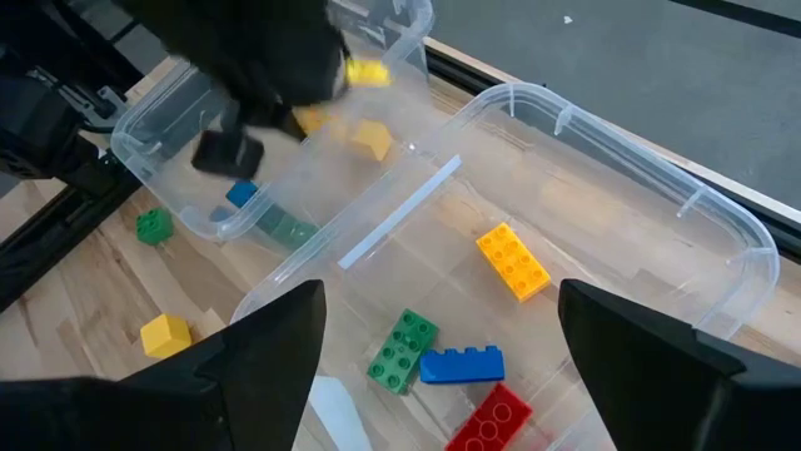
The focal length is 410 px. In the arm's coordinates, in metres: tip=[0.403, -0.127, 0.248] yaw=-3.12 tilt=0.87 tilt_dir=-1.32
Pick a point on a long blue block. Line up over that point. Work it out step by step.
Long blue block: pixel (473, 365)
Spot straight below the gripper: (500, 385)
Error right in the picture ≈ -0.020 m
Error up in the picture ≈ 0.016 m
Picture right, in the arm's axes = (cos(yaw), sin(yaw)) = (cos(-3.12), sin(-3.12)) = (-1.000, -0.022)
Picture up, in the arm's axes = (-sin(yaw), cos(yaw)) = (0.022, -1.000)
Move = error right × picture right + error up × picture up = -0.020 × (-1.000, -0.022) + 0.016 × (0.022, -1.000) = (0.020, -0.016) m
Goal = tip + move = (0.403, -0.127) + (0.020, -0.016) = (0.423, -0.143) m
Distance to move = √(0.020² + (-0.016)²) = 0.026 m
Lined up to begin with (within 0.02 m)? 0.026 ≥ 0.02, so no
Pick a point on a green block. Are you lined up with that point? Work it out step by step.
Green block: pixel (409, 340)
Spot straight below the gripper: (500, 385)
Error right in the picture ≈ -0.073 m
Error up in the picture ≈ 0.039 m
Picture right, in the arm's axes = (cos(yaw), sin(yaw)) = (cos(-3.12), sin(-3.12)) = (-1.000, -0.022)
Picture up, in the arm's axes = (-sin(yaw), cos(yaw)) = (0.022, -1.000)
Move = error right × picture right + error up × picture up = -0.073 × (-1.000, -0.022) + 0.039 × (0.022, -1.000) = (0.074, -0.037) m
Goal = tip + move = (0.403, -0.127) + (0.074, -0.037) = (0.477, -0.164) m
Distance to move = √(0.074² + (-0.037)²) = 0.083 m
Lined up (within 0.02 m)? 0.083 ≥ 0.02, so no
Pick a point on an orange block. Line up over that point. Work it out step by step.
Orange block: pixel (523, 274)
Spot straight below the gripper: (500, 385)
Error right in the picture ≈ 0.028 m
Error up in the picture ≈ 0.088 m
Picture right, in the arm's axes = (cos(yaw), sin(yaw)) = (cos(-3.12), sin(-3.12)) = (-1.000, -0.022)
Picture up, in the arm's axes = (-sin(yaw), cos(yaw)) = (0.022, -1.000)
Move = error right × picture right + error up × picture up = 0.028 × (-1.000, -0.022) + 0.088 × (0.022, -1.000) = (-0.026, -0.089) m
Goal = tip + move = (0.403, -0.127) + (-0.026, -0.089) = (0.377, -0.216) m
Distance to move = √((-0.026)² + (-0.089)²) = 0.093 m
Lined up to begin with (within 0.02 m)? 0.093 ≥ 0.02, so no
